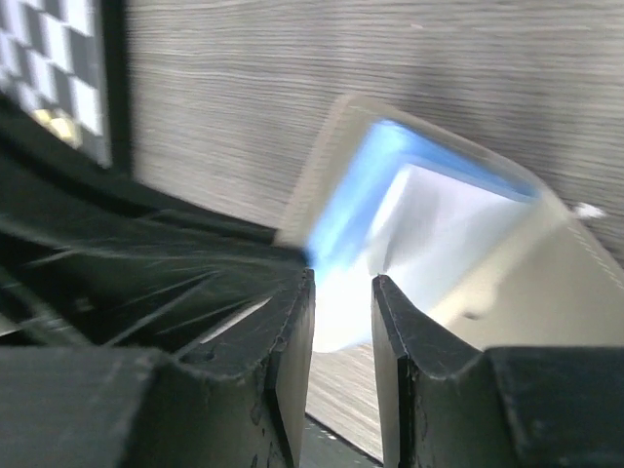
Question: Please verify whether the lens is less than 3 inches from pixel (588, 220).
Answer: no

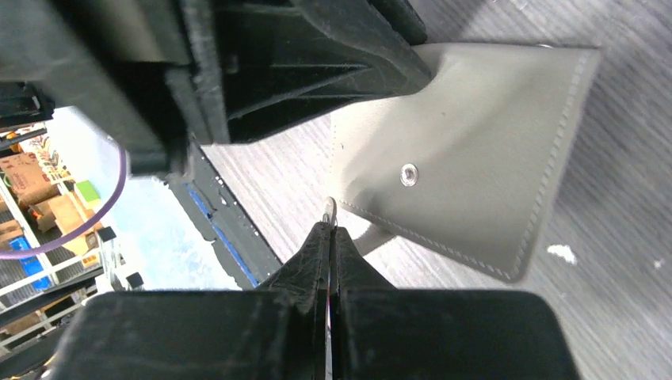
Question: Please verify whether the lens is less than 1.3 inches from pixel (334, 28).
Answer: no

